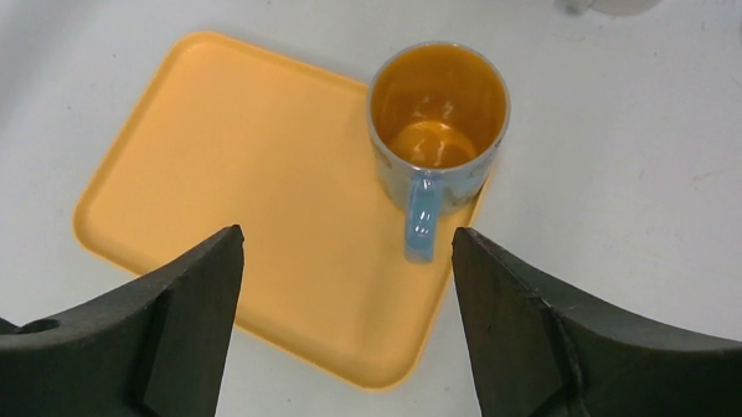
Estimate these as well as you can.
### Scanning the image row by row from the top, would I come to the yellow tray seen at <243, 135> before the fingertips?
Yes.

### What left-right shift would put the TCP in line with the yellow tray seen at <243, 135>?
Just about 9.2 centimeters to the left.

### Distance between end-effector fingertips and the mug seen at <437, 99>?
That's about 23.3 centimeters.

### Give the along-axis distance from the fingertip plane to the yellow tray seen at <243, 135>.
Approximately 21.9 centimeters.

